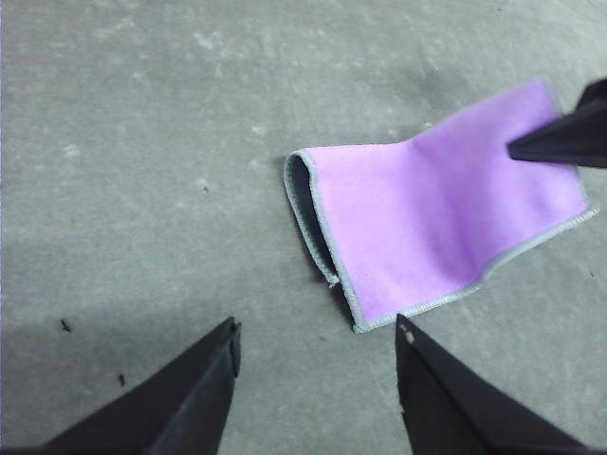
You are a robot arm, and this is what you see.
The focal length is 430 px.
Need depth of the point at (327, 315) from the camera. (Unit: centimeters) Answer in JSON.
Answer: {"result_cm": 27.8}
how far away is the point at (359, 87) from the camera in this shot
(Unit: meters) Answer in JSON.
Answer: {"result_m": 0.399}
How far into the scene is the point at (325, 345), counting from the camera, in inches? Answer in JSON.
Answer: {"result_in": 10.5}
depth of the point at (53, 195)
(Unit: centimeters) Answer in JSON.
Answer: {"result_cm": 24.7}
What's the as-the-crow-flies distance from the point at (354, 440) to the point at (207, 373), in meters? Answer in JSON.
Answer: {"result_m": 0.184}
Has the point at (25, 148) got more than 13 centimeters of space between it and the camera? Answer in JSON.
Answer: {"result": true}
